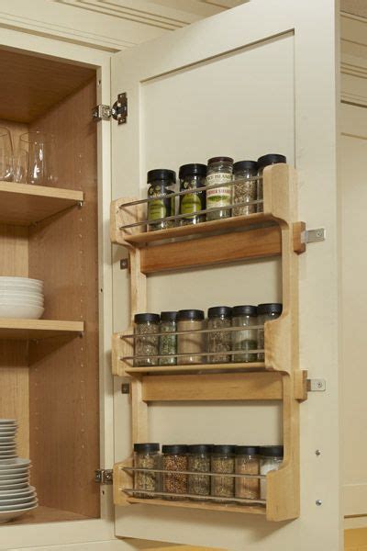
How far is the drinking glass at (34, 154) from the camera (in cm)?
274.9
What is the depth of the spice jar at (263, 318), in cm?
225.6
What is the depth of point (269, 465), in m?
2.220
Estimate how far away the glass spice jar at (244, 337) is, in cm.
227.5
